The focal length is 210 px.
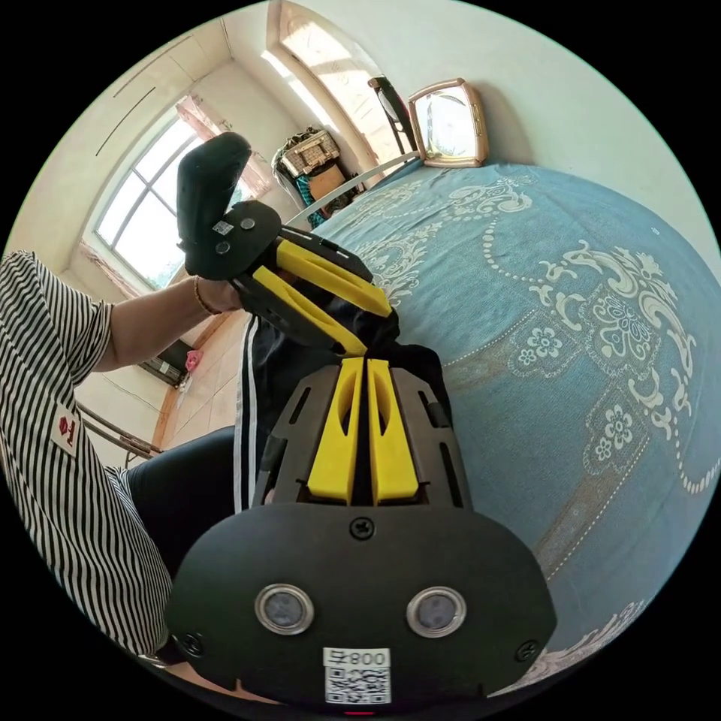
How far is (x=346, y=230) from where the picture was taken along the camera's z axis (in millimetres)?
773

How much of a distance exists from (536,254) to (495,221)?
0.553 ft

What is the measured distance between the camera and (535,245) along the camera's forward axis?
29.1cm

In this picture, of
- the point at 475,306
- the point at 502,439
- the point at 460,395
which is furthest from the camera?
the point at 475,306

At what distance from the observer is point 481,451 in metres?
0.200

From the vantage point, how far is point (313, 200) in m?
2.357

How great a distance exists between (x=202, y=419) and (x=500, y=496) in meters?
3.053

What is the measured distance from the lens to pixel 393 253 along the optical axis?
0.501 metres

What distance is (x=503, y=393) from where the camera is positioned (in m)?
0.219

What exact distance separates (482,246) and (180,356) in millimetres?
5021

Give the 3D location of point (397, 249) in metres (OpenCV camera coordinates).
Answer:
(0.089, -0.305, 0.502)

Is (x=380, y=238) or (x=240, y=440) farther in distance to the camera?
(x=380, y=238)

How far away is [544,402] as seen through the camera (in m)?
0.186

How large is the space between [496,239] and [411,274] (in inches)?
8.17

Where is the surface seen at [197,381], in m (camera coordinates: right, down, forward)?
(-2.828, 0.271, 2.936)

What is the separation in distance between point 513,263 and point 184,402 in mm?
4443

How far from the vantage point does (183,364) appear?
3419 millimetres

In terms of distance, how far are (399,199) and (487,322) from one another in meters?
0.789

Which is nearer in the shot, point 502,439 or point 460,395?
point 502,439

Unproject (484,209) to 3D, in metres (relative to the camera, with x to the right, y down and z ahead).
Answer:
(0.327, -0.423, 0.423)

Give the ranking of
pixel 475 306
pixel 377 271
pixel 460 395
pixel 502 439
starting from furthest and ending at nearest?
pixel 377 271 > pixel 475 306 > pixel 460 395 > pixel 502 439

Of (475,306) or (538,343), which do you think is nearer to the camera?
(538,343)

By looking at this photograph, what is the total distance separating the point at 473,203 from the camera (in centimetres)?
46.4
